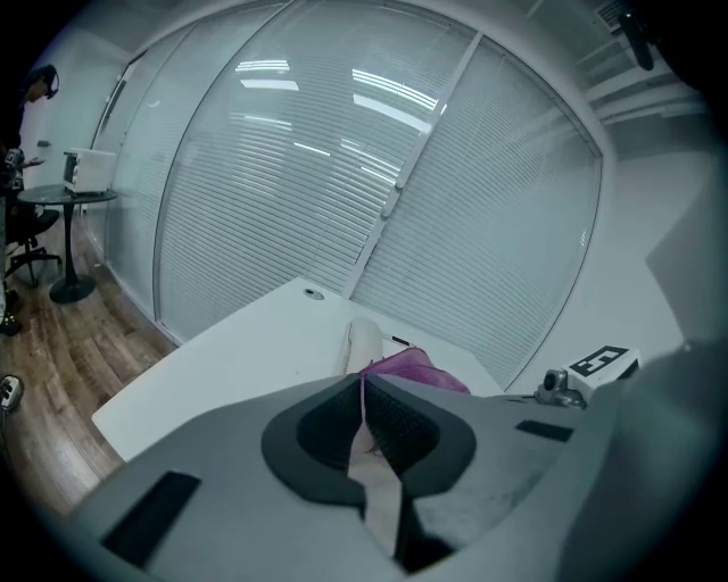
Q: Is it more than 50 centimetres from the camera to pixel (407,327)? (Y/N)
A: Y
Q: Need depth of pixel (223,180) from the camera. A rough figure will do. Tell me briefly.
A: Close to 51 centimetres.
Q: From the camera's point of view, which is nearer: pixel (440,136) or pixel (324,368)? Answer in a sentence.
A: Pixel (324,368) is closer to the camera.
